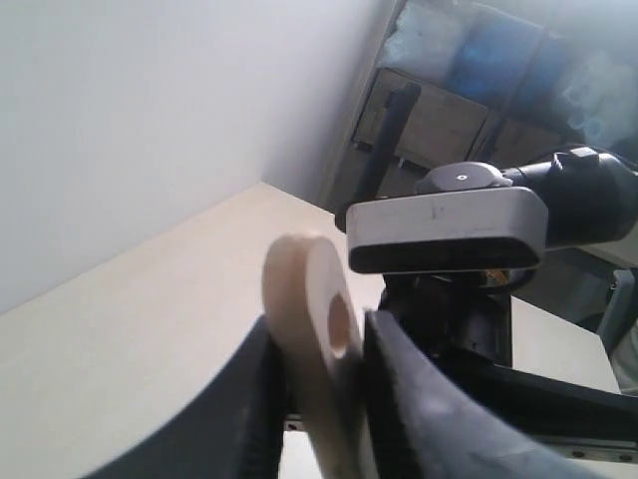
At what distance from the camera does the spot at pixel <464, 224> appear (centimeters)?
Approximately 21.5 cm.
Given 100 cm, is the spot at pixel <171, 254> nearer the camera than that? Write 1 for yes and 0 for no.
1
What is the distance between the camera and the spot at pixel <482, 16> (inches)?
Depth: 83.8 in.
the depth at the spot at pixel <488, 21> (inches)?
Roughly 83.5 in.
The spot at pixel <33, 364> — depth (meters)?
The camera is 0.441 m from the spot at pixel <33, 364>.
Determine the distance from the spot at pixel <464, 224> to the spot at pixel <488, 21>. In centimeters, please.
Best guess: 218.8 cm.
